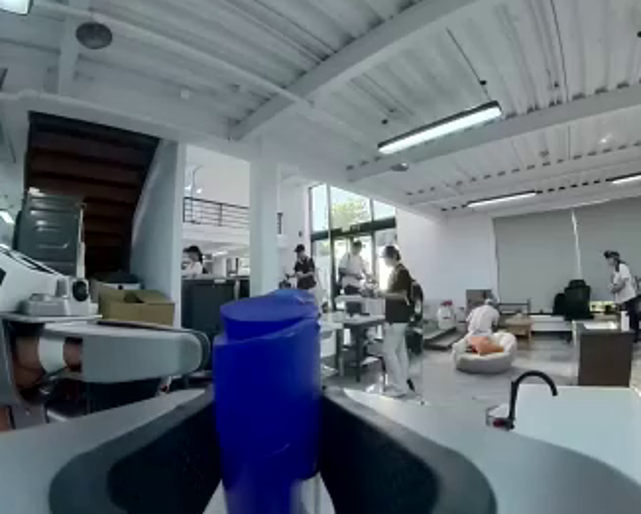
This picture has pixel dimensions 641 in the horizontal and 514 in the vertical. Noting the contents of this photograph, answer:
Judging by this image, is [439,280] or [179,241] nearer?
[179,241]

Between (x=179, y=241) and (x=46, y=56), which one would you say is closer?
(x=46, y=56)

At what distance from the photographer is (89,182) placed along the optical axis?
2.693m

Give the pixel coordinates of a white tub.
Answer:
(604,434)

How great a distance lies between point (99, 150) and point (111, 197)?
25.08 inches

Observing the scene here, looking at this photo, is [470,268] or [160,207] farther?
[470,268]

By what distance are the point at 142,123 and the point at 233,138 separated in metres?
0.918

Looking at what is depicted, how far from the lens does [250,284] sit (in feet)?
10.326

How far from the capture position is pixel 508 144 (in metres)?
3.544

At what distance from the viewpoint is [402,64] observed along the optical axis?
2.125 m

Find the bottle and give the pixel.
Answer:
(270, 457)

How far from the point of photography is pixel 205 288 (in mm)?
2861

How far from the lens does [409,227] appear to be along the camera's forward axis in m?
6.602

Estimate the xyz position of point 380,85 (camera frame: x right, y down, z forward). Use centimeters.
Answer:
(56.6, -149.8, 241.2)

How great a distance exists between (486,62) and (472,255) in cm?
469.4

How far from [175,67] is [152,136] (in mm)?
1037

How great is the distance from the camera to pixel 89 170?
2.555 metres

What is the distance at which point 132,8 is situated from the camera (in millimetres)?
1280

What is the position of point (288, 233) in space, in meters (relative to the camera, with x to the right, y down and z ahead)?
(-0.624, -0.458, 5.733)
